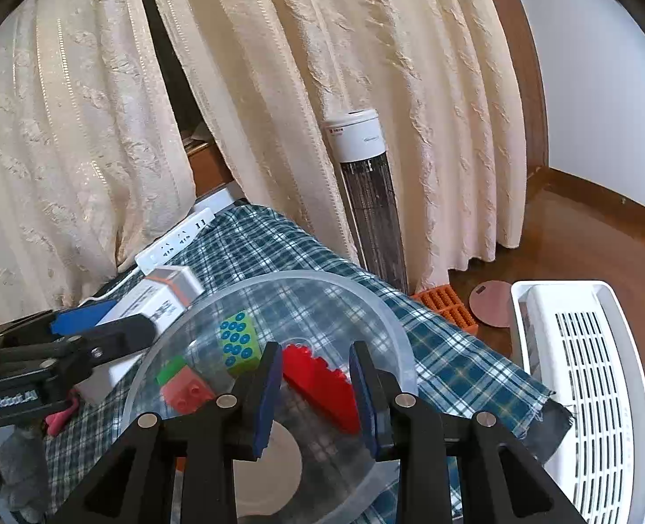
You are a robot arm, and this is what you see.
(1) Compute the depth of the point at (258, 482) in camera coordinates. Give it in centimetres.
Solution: ~10.7 cm.
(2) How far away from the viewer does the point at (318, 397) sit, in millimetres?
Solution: ~134 mm.
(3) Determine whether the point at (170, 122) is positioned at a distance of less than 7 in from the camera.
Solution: No.
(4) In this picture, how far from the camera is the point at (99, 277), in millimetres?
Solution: ~463 mm.
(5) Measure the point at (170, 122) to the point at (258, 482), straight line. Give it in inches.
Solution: ~21.0 in.
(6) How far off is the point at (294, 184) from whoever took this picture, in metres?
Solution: ~0.560 m.
